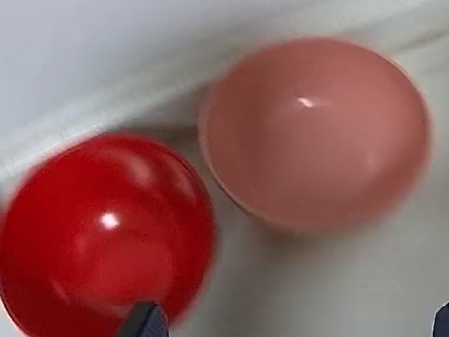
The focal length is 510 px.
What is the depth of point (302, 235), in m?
0.281
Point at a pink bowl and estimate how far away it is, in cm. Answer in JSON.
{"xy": [313, 132], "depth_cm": 29.6}
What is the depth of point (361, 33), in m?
0.311
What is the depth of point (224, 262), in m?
0.274
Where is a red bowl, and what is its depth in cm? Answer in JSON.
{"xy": [108, 227], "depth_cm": 26.2}
